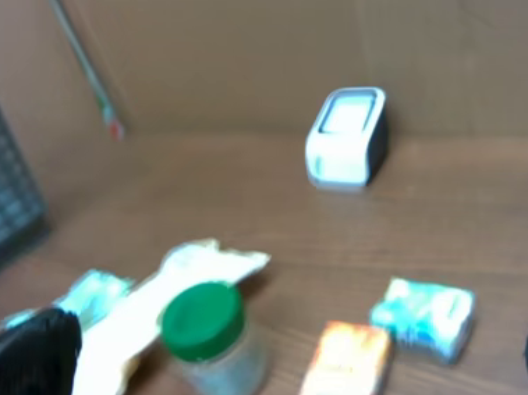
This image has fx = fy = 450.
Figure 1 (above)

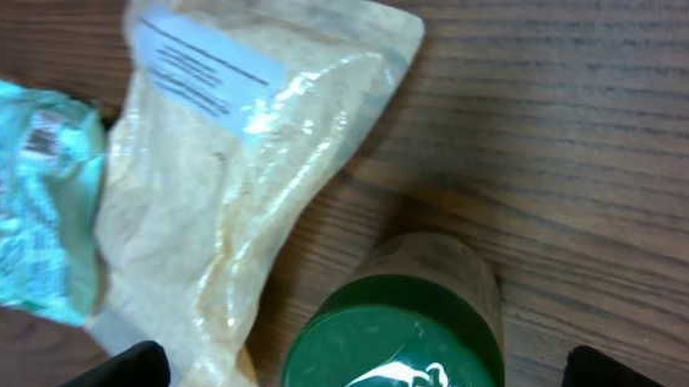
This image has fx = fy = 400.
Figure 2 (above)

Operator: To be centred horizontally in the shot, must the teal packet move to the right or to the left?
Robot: right
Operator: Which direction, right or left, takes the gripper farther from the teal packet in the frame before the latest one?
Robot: left
